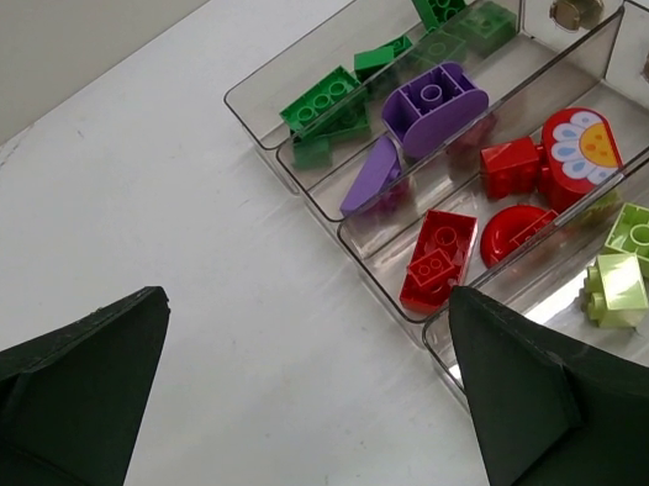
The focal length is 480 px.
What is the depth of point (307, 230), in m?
0.364
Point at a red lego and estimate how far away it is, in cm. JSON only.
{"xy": [510, 163], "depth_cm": 30.1}
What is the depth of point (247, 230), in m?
0.379
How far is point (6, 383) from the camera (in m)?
0.078
